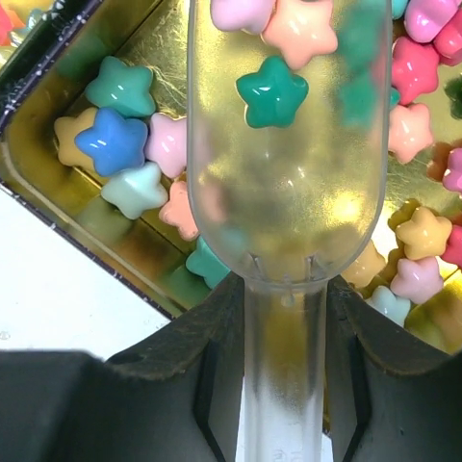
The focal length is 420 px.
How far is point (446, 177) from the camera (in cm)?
17.7
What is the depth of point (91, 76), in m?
0.148
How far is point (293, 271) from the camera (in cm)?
12.5
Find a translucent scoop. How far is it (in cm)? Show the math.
Pixel: (288, 125)
Endpoints: (199, 229), (371, 230)
Size in pixels = √((371 - 199)² + (230 - 229)²) = 172 px
Actual size ≈ 5.3 cm
Depth = focal length × actual size / size in pixels = 420 × 5.3 / 172 = 12.9 cm
